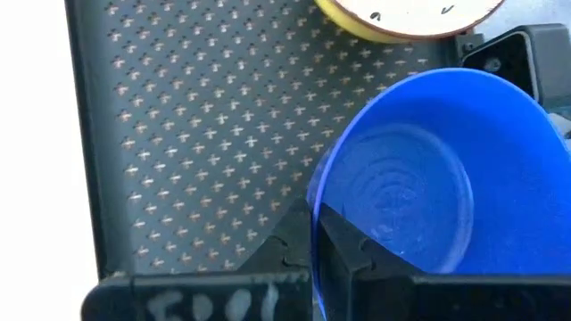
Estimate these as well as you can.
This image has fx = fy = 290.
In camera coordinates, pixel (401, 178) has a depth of 14.9 centimeters.
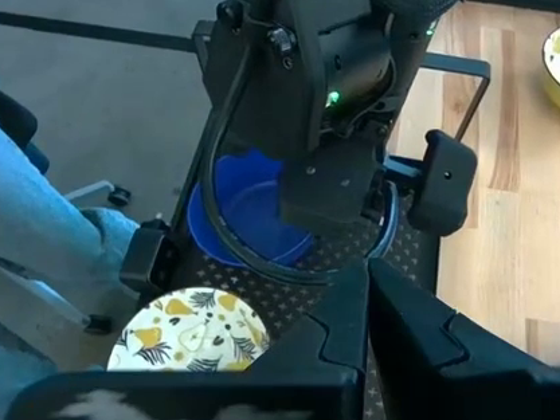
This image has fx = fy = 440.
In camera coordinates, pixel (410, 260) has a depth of 39.8 centimeters.
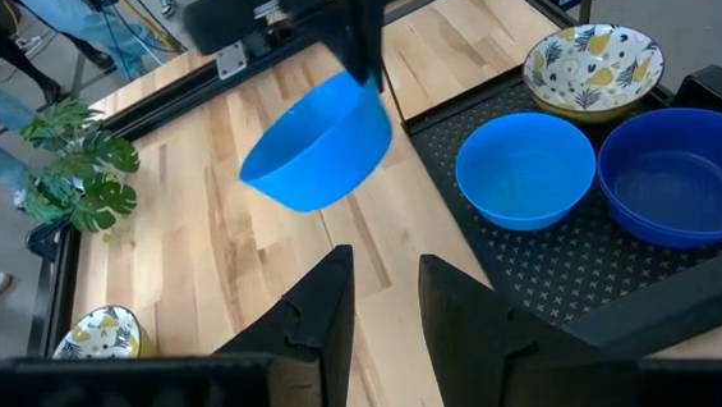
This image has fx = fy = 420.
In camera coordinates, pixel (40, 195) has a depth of 55.7 centimeters.
